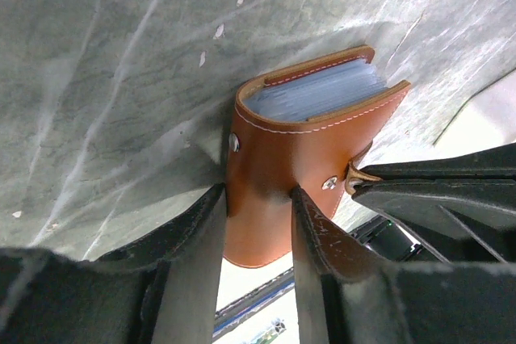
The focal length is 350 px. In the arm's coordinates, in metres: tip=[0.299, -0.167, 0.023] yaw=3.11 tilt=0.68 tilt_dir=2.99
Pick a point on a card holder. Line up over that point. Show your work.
Card holder: at (296, 151)
Where the gripper would land: (260, 193)
Error right in the image ≈ 0.009 m
Error up in the image ≈ 0.035 m
Image right, in the arm's axes = (cos(yaw), sin(yaw)) = (cos(3.11), sin(3.11)) = (-1.000, 0.032)
Image up, in the arm's axes = (-sin(yaw), cos(yaw)) = (-0.032, -1.000)
Move = error right × image right + error up × image up = 0.009 × (-1.000, 0.032) + 0.035 × (-0.032, -1.000) = (-0.010, -0.035) m
Goal = tip + move = (0.299, -0.167) + (-0.010, -0.035) = (0.289, -0.202) m
Length of the move = √((-0.010)² + (-0.035)²) = 0.036 m
Lined up before the move (within 0.02 m)? 0.036 ≥ 0.02, so no
